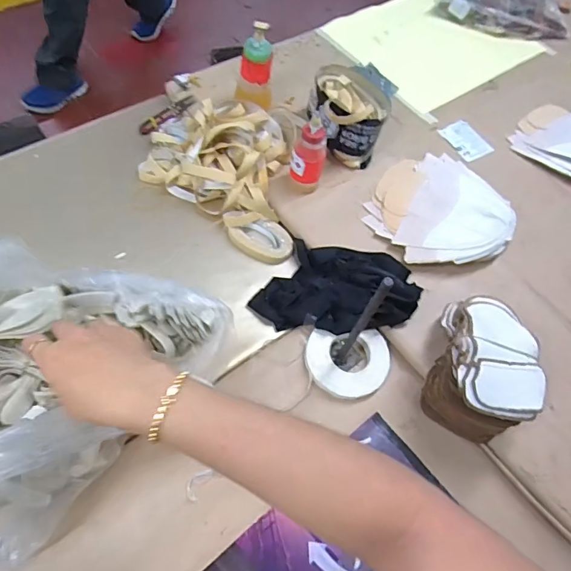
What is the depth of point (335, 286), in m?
0.641
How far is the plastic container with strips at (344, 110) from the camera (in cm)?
78.2
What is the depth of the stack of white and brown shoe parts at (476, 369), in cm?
59.6
